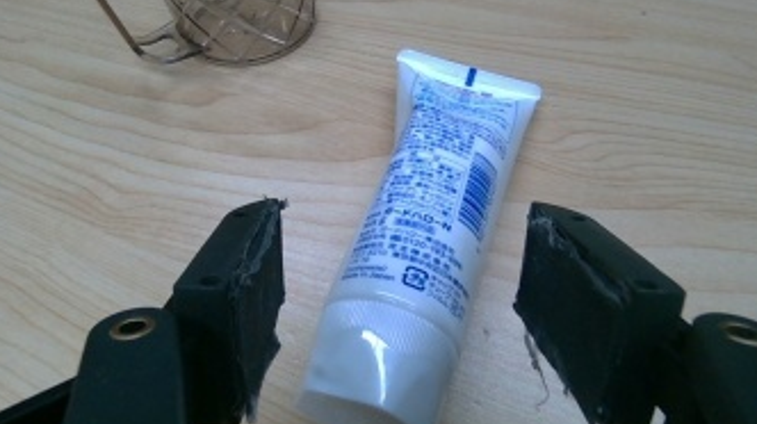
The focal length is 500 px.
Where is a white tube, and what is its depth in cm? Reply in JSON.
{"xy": [422, 247], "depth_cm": 13.3}
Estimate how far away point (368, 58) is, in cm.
23.9
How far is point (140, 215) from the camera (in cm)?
19.4
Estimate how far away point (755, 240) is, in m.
0.17
